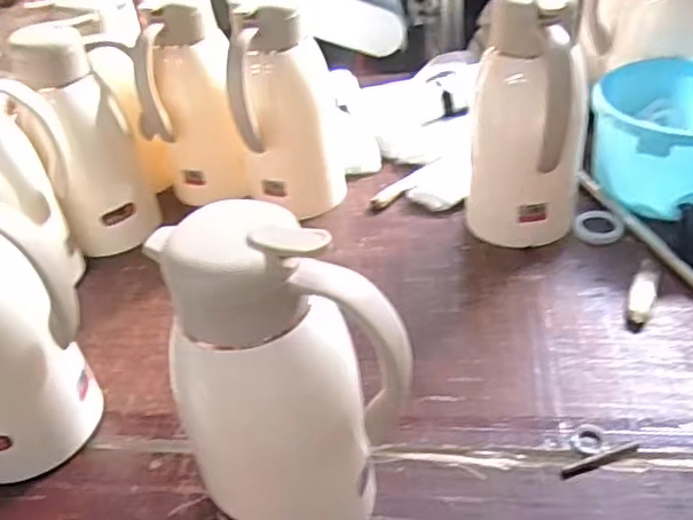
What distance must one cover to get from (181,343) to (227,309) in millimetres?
49

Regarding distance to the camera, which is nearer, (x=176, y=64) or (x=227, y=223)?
(x=227, y=223)

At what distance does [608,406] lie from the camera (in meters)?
0.607

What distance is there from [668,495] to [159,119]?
0.680 m

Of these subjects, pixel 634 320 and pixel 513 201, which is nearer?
pixel 634 320

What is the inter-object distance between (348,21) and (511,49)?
607mm

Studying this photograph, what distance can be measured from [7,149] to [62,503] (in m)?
0.384

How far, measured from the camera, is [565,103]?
65.2cm

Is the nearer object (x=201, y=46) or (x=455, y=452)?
(x=455, y=452)

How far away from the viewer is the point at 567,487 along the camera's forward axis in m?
0.549

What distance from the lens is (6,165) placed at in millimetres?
710

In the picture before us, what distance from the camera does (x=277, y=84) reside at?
80.7cm

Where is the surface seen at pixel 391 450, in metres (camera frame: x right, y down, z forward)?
(0.040, 0.170, 0.589)

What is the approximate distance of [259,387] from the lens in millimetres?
433

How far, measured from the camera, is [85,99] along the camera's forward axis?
2.540ft

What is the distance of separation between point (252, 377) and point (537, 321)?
373 mm

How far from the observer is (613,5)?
2.996 feet

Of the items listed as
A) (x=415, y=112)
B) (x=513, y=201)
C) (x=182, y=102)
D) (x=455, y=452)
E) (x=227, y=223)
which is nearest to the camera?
(x=227, y=223)

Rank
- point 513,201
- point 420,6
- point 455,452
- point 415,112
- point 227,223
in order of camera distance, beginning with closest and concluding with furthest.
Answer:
point 227,223 → point 455,452 → point 513,201 → point 415,112 → point 420,6

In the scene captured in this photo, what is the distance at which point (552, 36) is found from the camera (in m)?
0.657

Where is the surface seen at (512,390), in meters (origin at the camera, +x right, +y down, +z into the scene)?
(0.158, 0.124, 0.629)

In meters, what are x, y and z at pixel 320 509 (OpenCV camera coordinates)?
(-0.020, 0.189, 0.501)

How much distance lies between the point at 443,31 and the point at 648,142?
25.83 inches
